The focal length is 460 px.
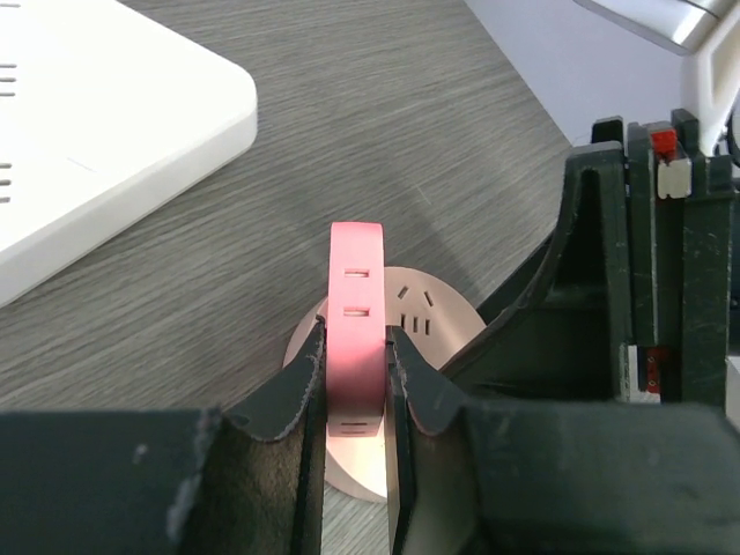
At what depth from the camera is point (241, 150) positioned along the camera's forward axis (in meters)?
0.20

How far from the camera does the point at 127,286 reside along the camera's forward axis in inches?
7.16

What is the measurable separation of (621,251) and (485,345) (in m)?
0.06

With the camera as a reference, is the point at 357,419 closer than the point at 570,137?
Yes

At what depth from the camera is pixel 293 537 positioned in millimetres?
71

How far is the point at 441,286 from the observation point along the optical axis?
21.6cm

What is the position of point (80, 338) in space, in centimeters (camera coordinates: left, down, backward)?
(10.9, 2.2, -16.8)

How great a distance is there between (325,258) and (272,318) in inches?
1.68

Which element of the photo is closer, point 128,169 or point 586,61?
point 128,169

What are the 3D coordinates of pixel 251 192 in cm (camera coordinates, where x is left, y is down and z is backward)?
(5.9, -4.3, -22.3)

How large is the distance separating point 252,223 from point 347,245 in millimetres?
96

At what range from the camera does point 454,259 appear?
26.6 cm

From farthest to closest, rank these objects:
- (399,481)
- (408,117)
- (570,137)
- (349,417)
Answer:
(570,137) → (408,117) → (349,417) → (399,481)

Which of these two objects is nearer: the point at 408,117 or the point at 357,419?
the point at 357,419

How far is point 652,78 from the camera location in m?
0.37

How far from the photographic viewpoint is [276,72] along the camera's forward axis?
0.852 feet

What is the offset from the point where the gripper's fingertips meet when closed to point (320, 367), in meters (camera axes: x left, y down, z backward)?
(0.009, 0.003, 0.038)

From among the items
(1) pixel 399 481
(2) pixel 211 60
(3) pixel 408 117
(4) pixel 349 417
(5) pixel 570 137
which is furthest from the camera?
(5) pixel 570 137

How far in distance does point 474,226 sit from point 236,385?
17.3cm

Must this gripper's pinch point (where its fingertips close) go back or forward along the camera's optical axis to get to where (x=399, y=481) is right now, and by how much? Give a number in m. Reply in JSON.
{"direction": "back", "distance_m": 0.066}

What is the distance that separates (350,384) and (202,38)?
22.0 cm

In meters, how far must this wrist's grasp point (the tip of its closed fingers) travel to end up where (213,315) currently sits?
0.08

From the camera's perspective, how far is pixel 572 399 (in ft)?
0.46

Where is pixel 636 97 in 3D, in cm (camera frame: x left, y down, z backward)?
(-22.7, -15.6, -38.4)

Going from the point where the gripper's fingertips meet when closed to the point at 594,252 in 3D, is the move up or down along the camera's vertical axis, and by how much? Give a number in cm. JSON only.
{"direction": "up", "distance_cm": 2.5}

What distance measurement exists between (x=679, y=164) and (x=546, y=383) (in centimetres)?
7.2

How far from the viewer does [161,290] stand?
0.19 m
